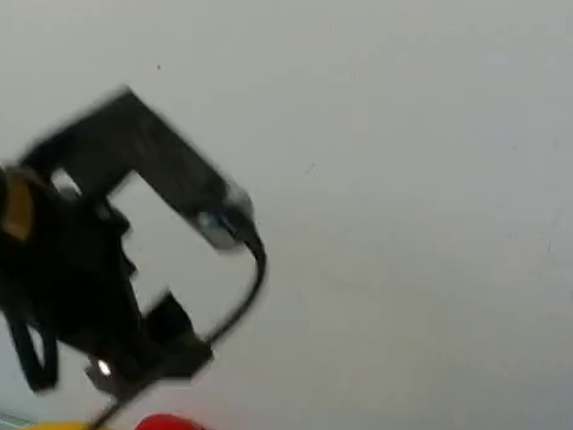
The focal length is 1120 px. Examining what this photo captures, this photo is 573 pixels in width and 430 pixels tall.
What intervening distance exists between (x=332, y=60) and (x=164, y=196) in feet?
0.551

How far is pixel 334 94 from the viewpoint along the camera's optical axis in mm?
644

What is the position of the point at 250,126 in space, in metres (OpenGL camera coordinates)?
(-0.022, 0.053, -0.684)

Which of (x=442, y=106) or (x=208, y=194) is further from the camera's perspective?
(x=442, y=106)

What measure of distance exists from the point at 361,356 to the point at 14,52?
30.6cm

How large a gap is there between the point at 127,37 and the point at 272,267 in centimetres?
17.3

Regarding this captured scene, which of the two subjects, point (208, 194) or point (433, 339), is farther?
point (433, 339)

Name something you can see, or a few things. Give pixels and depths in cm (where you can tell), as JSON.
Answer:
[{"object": "black bracket", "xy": [112, 142], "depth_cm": 50.8}, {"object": "yellow-orange band", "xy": [16, 208]}]

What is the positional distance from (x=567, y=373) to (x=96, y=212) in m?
0.316

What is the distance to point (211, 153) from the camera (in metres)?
0.710

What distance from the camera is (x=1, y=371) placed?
0.948m

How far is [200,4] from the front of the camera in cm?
65.6

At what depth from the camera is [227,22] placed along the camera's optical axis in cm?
65.3

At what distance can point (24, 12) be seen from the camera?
726 mm

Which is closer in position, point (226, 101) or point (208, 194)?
point (208, 194)

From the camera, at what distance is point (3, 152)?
804mm

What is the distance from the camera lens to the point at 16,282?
1.470ft

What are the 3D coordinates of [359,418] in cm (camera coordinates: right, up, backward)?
(5.1, -14.1, -76.9)
